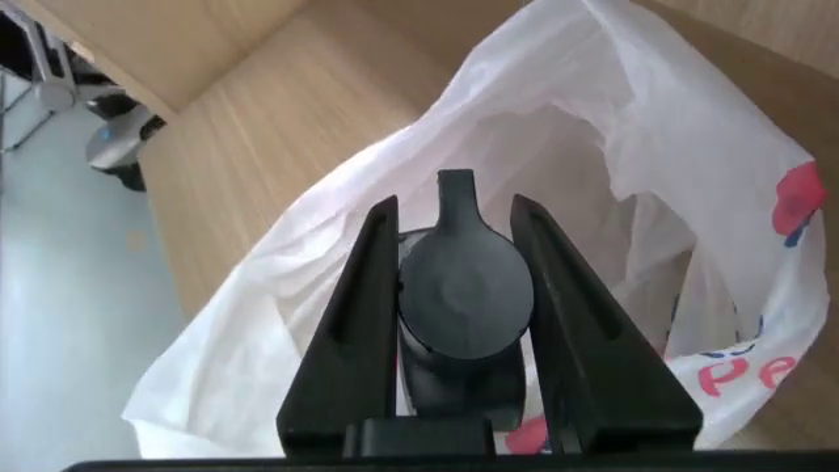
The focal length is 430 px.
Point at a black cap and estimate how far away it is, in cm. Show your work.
Location: (467, 295)
Endpoints: (399, 303), (507, 239)
Apparent size = √((507 − 399)² + (303 − 239)²) = 126 px
True size ≈ 2.8 cm
Depth = focal length × true size / apparent size = 430 × 2.8 / 126 = 9.6 cm
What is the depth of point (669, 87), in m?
0.147
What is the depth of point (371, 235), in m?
0.104
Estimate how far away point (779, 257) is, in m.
0.128
